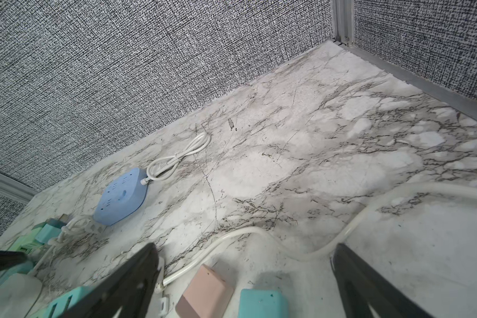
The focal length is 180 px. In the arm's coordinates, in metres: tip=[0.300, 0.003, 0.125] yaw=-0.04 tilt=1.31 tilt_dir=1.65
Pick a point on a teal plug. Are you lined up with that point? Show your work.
Teal plug: pixel (262, 304)
Where the gripper would land if it went straight down: (299, 300)
Gap right in the picture ≈ -0.028 m
Gap up in the picture ≈ -0.004 m
Picture right, in the arm's axes = (cos(yaw), sin(yaw)) = (cos(-0.04), sin(-0.04)) = (0.999, -0.040)
Picture up, in the arm's axes = (-sin(yaw), cos(yaw)) = (0.040, 0.999)
Move = gap right * picture right + gap up * picture up = -0.028 * (0.999, -0.040) + (-0.004) * (0.040, 0.999) = (-0.028, -0.003) m
Goal = tip + move = (0.300, 0.003) + (-0.028, -0.003) = (0.272, 0.000) m
Distance to move = sqrt((-0.028)^2 + (-0.003)^2) = 0.028 m
Lined up (within 0.02 m)? 0.028 >= 0.02, so no
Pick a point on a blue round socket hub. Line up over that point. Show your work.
Blue round socket hub: pixel (122, 198)
Where the gripper would land if it went straight down: (299, 300)
Gap right in the picture ≈ -0.308 m
Gap up in the picture ≈ 0.166 m
Picture right, in the arm's axes = (cos(yaw), sin(yaw)) = (cos(-0.04), sin(-0.04)) = (0.999, -0.040)
Picture up, in the arm's axes = (-sin(yaw), cos(yaw)) = (0.040, 0.999)
Move = gap right * picture right + gap up * picture up = -0.308 * (0.999, -0.040) + 0.166 * (0.040, 0.999) = (-0.301, 0.178) m
Goal = tip + move = (0.300, 0.003) + (-0.301, 0.178) = (-0.001, 0.181) m
Distance to move = sqrt((-0.301)^2 + 0.178^2) = 0.350 m
Lined up already (within 0.02 m)? 0.350 >= 0.02, so no
